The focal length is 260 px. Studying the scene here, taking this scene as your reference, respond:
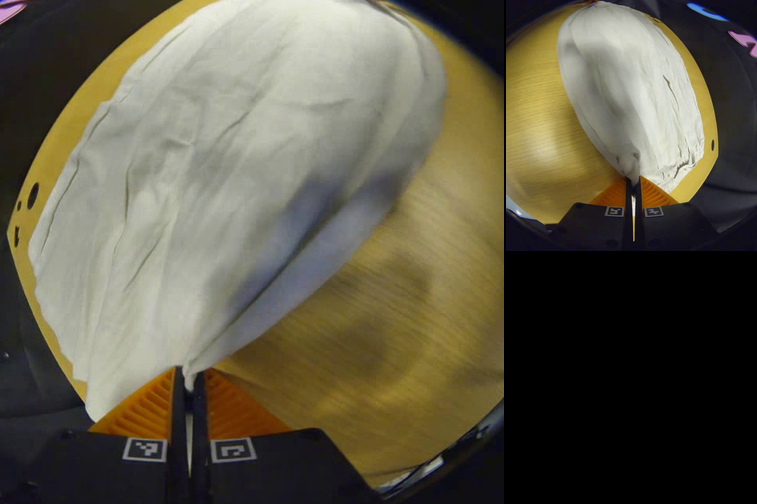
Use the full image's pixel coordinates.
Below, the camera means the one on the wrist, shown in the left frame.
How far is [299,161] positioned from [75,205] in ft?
0.778

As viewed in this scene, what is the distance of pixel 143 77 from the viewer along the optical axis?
22.2cm

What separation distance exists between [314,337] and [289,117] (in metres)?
0.143

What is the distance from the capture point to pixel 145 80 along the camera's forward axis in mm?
219

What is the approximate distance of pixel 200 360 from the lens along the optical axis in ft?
0.408

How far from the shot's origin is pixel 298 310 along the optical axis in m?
0.125

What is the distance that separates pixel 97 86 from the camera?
0.993 ft

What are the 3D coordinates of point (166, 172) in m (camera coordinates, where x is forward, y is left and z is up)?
(0.163, 0.058, 0.064)

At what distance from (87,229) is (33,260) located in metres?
0.156

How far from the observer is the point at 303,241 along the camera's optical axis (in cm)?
12.3

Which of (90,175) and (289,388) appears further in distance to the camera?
(90,175)

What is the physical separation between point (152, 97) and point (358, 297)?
26.5cm

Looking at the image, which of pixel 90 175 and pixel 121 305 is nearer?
pixel 121 305

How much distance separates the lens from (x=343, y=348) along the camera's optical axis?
0.113m

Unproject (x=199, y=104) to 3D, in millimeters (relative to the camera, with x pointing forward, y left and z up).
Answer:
(158, 32, 127)

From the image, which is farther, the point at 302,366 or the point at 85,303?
the point at 85,303

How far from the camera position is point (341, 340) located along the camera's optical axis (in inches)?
4.52
